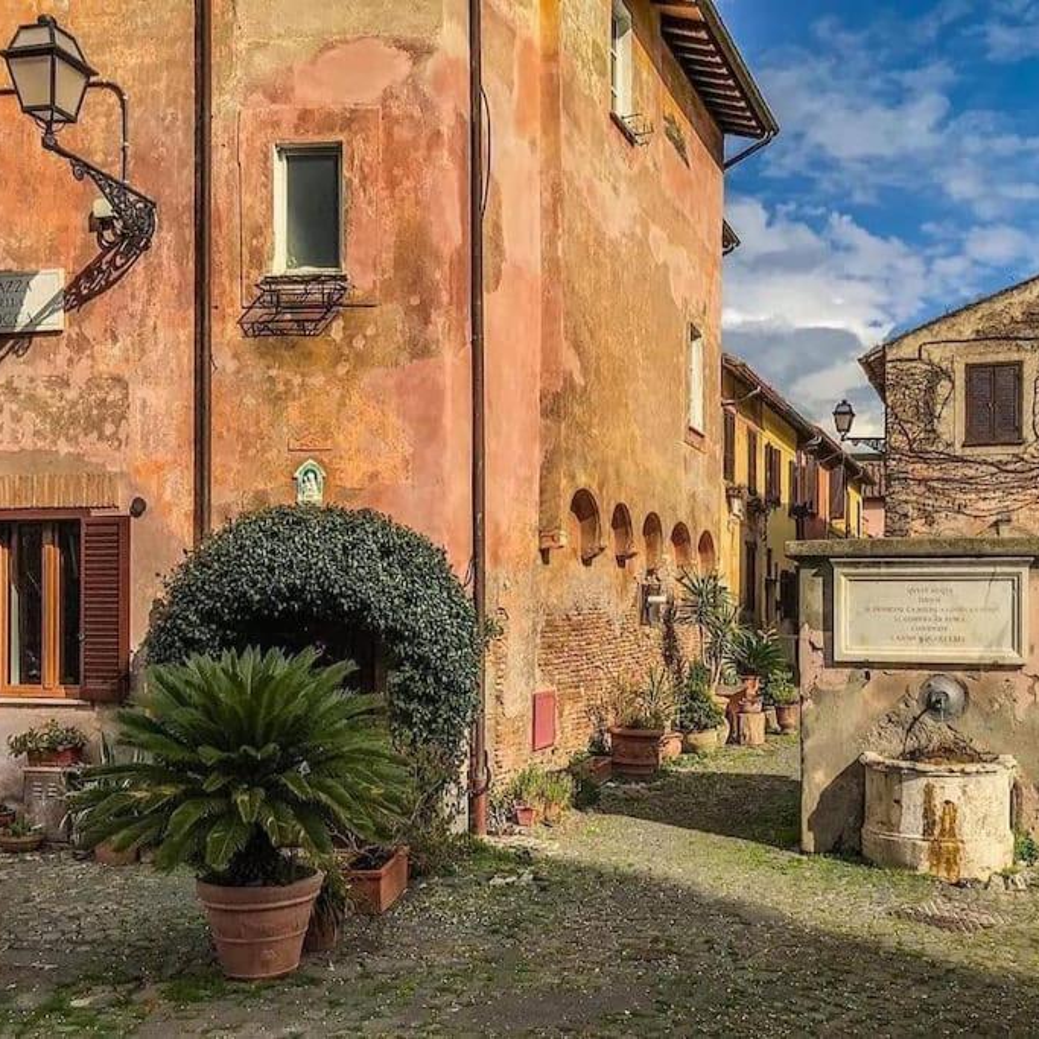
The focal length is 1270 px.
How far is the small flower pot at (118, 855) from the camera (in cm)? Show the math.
Opposite edges: (93, 850), (138, 861)
Real size ~ 34.8 cm
Size in the image = sqrt((138 - 93)**2 + (861 - 850)**2) = 46 px
Depth = focal length * real size / size in the image = 1270 * 34.8 / 46 = 960.8 cm
